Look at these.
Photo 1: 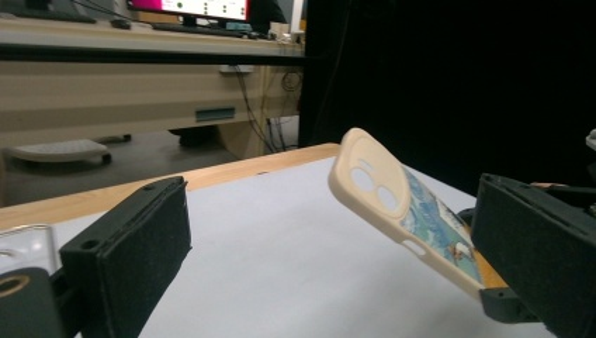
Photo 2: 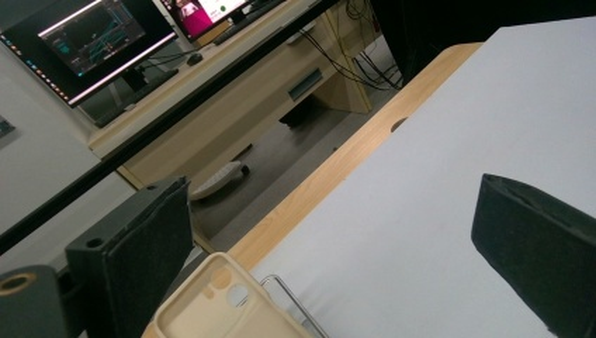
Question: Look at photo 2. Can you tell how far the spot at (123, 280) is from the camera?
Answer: 6.2 cm.

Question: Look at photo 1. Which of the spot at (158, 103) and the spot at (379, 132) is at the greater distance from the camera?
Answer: The spot at (379, 132).

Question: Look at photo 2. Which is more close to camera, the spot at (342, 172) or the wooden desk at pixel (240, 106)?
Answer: The spot at (342, 172).

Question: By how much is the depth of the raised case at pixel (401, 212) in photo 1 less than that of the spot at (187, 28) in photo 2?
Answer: 134.9 cm.

